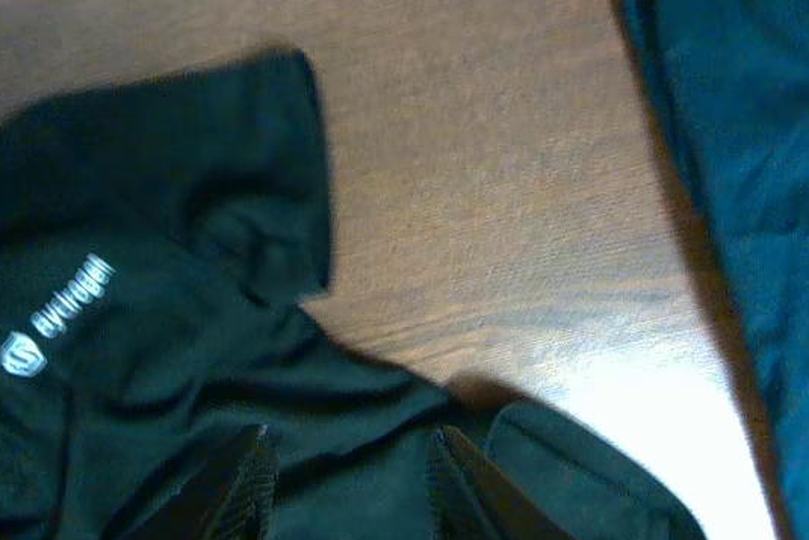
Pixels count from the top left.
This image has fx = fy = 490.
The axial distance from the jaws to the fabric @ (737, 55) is twenty centimetres.
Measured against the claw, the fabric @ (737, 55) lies right.
